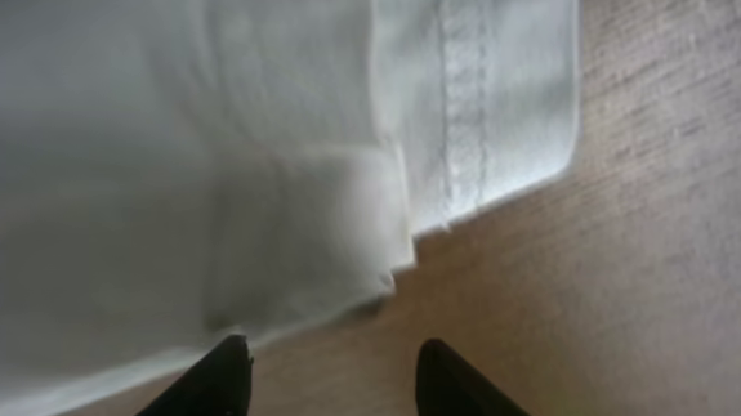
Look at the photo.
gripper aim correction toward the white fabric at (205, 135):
0.024 metres left, 0.050 metres up
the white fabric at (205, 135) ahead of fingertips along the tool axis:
0.007 metres
